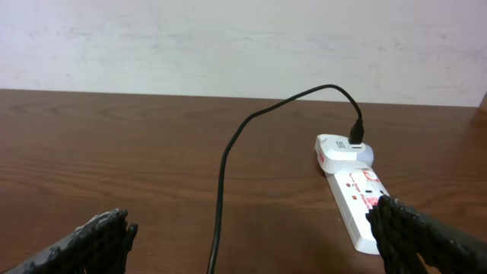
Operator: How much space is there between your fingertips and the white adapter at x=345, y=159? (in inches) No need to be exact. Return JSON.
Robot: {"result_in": 11}
